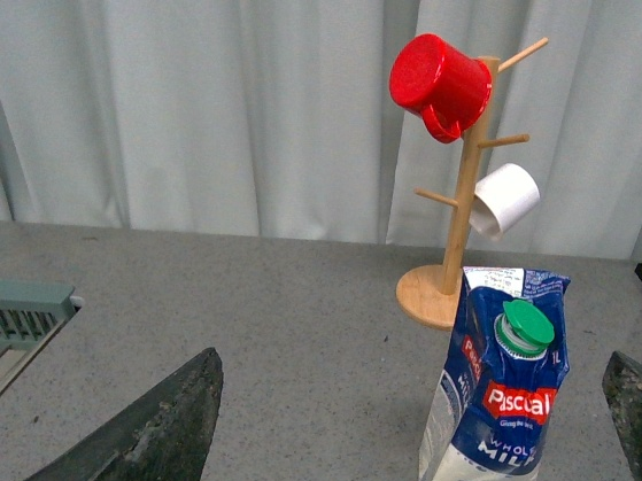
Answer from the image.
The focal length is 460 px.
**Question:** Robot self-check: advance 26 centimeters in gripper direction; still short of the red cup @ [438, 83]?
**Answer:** yes

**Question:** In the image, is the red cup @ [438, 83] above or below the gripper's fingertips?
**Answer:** above

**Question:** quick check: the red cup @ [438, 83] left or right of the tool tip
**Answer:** right

